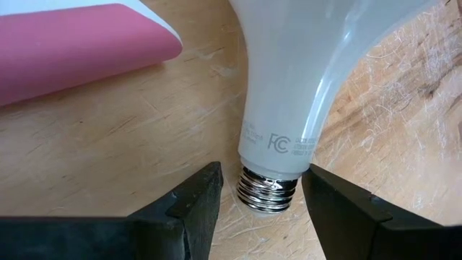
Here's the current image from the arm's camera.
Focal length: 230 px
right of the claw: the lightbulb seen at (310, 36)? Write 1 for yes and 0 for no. 1
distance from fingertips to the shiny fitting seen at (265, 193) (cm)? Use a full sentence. The Euclidean distance from the gripper fingertips to the shiny fitting seen at (265, 193) is 1.4 centimeters.
